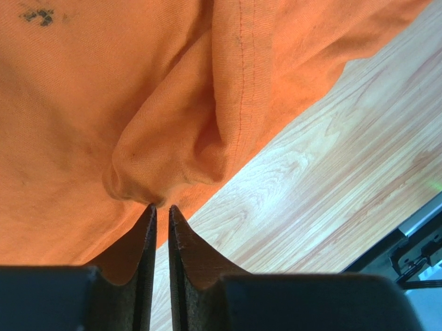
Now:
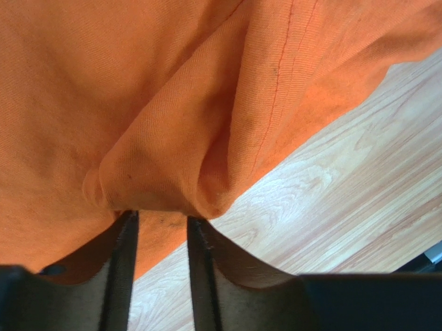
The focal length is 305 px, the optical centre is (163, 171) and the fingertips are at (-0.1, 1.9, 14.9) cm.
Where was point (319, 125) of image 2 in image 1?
[292, 115]
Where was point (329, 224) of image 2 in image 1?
[309, 203]
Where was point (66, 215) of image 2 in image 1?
[83, 204]
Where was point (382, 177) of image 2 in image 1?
[351, 158]
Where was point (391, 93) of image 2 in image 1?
[351, 85]
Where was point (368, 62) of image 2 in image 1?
[326, 60]
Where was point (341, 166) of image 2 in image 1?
[315, 151]
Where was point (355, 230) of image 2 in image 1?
[334, 208]
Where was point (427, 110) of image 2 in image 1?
[383, 98]
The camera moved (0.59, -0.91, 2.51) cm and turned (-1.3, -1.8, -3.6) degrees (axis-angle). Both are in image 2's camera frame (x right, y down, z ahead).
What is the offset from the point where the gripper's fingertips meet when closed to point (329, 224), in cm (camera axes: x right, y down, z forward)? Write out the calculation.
Match in image 1: (309, 203)
Lens distortion: small
With the camera's turn undone = (309, 203) rotated by (1.3, 1.8, 3.6) degrees = (318, 206)
Shift in y = 206 - 224 = -18 px
Pixels from centre = 206 - 171 = 35 px
Depth = (focal length * move down - pixels from centre * move ahead) / shift = (305 * (-0.91) - 35 * 2.51) / (-18) = (-277.55 - 87.85) / (-18) = -365.4 / (-18) = 20.3 cm
Right of the camera = (x - centre x) * depth / focal length = (329 - 163) * 20.3 / 305 = 11.0 cm
Down from the camera = (y - centre y) * depth / focal length = (224 - 171) * 20.3 / 305 = 3.5 cm
From the fingertips = (right, down, depth) - fingertips = (11.0, 3.5, 20.3) - (-0.1, 1.9, 14.9) = (11.1, 1.6, 5.4) cm
Is that point where the fingertips would close? no
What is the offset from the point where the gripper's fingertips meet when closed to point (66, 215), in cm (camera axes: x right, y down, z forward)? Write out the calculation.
Match in image 1: (83, 204)
Lens distortion: small
With the camera's turn undone = (83, 204) rotated by (1.3, 1.8, 3.6) degrees = (92, 192)
Shift in x = 92 - 66 = 26 px
Pixels from centre = 92 - 163 = -71 px
Depth = (focal length * move right - pixels from centre * move ahead) / shift = (305 * 0.59 - (-71) * 2.51) / 26 = (179.95 - (-178.21)) / 26 = 358.16 / 26 = 13.8 cm
Right of the camera = (x - centre x) * depth / focal length = (66 - 163) * 13.8 / 305 = -4.4 cm
Down from the camera = (y - centre y) * depth / focal length = (215 - 171) * 13.8 / 305 = 2.0 cm
From the fingertips = (right, down, depth) - fingertips = (-4.4, 2.0, 13.8) - (-0.1, 1.9, 14.9) = (-4.3, 0.1, -1.1) cm
Is that point where the fingertips would close? maybe
